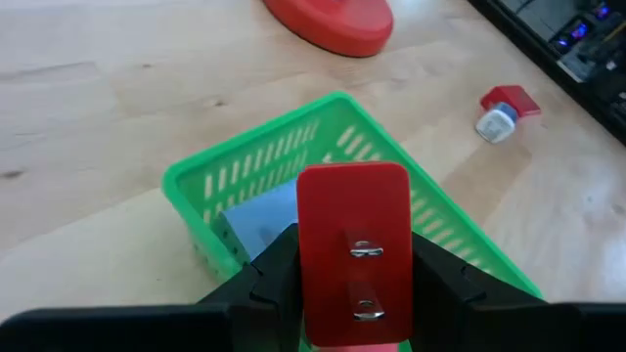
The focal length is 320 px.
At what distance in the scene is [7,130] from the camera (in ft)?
0.465

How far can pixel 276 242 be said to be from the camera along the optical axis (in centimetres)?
8.8

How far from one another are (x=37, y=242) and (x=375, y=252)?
0.138 meters

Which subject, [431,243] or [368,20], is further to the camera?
[368,20]

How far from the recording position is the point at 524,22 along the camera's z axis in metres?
0.587

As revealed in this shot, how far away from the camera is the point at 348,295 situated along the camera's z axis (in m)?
0.075

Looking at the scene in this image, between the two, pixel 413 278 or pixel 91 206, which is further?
pixel 91 206

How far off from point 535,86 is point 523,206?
0.953 feet

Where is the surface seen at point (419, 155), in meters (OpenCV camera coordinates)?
(0.088, -0.020, 0.268)

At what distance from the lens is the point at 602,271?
291mm

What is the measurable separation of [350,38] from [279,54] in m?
0.073

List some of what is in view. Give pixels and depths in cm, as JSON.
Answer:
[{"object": "green tray", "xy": [245, 168], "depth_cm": 14.1}, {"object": "red block", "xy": [353, 251], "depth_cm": 7.2}]

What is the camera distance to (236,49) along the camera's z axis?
24.0 cm

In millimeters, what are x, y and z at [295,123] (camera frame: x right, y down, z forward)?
(-9, -26, 149)

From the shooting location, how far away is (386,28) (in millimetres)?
320

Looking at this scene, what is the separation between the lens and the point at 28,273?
121mm

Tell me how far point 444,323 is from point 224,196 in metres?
0.103

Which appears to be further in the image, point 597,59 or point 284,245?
point 597,59
